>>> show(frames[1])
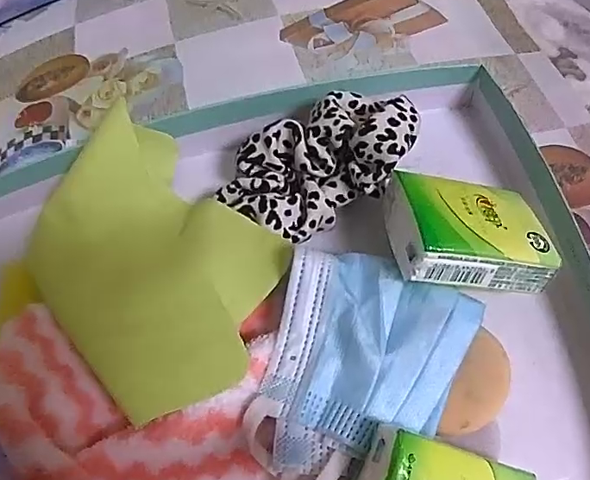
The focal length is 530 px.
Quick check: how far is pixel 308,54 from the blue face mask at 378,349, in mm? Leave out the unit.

188

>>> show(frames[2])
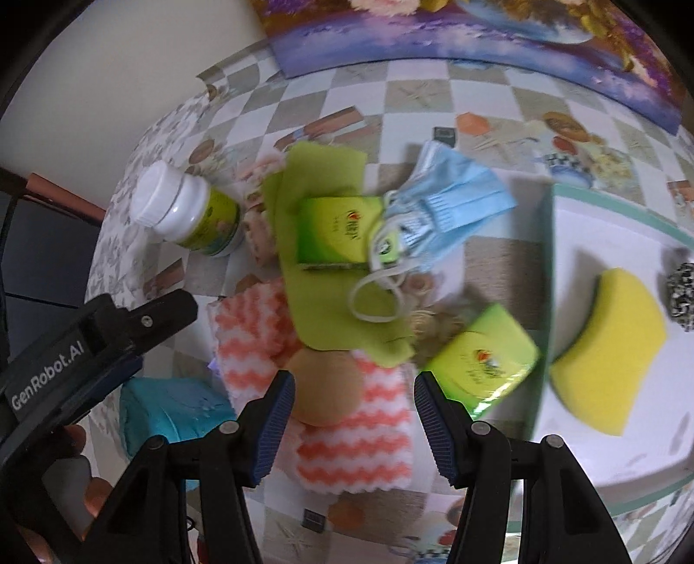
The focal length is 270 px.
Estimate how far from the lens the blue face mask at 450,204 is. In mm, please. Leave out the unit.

134

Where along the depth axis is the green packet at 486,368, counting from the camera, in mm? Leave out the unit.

130

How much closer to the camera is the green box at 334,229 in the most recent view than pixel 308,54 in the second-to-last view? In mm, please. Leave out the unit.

135

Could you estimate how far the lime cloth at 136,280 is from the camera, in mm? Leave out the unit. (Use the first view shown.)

187

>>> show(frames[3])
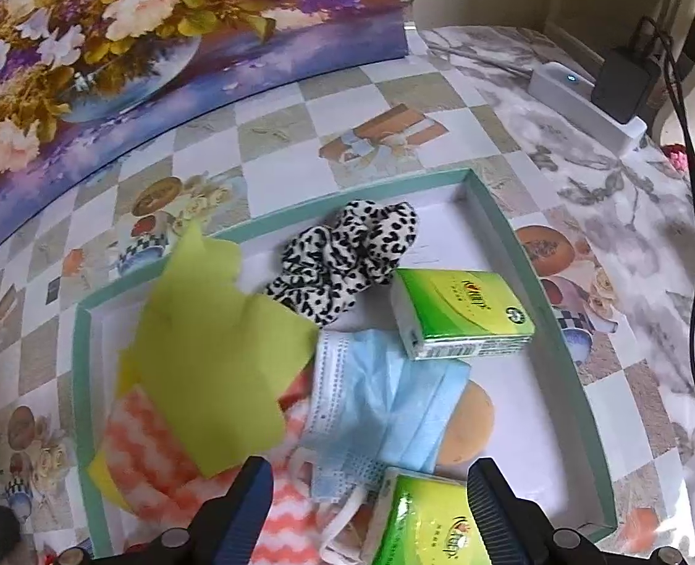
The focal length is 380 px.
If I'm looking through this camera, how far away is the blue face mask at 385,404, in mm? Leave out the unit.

164

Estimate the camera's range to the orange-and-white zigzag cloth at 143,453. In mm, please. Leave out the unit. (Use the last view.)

141

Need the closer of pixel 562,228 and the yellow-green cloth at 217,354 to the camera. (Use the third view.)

yellow-green cloth at 217,354

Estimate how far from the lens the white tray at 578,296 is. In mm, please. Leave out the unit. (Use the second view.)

132

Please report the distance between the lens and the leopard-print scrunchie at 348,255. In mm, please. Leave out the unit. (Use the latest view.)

207

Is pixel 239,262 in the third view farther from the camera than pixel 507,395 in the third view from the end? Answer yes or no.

Yes

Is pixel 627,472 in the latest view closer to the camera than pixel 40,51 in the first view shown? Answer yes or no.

Yes

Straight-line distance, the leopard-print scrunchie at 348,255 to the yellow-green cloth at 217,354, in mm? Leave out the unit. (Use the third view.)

86

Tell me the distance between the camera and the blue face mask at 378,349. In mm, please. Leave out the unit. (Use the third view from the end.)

178

